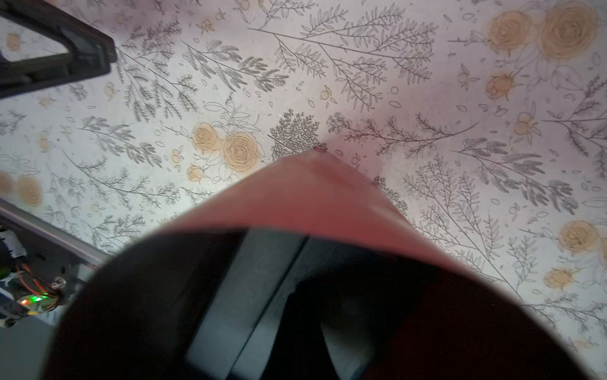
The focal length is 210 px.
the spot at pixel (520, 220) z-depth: 19.3 centimeters
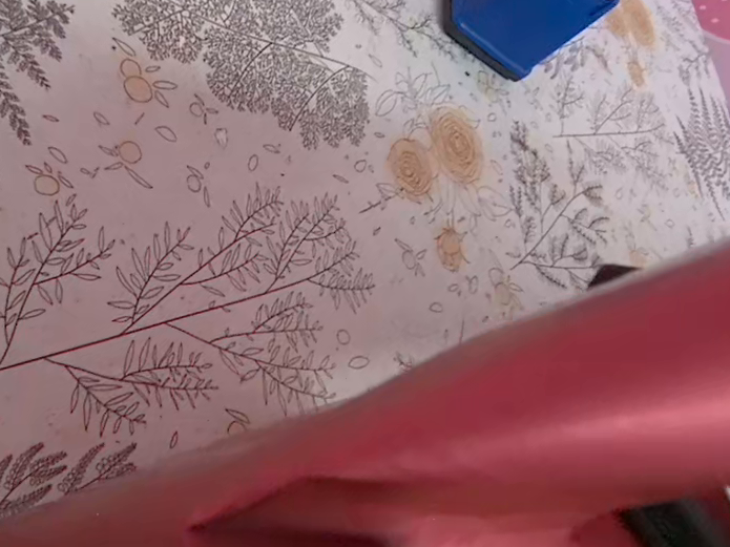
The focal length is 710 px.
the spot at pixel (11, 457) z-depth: 18.5 centimeters
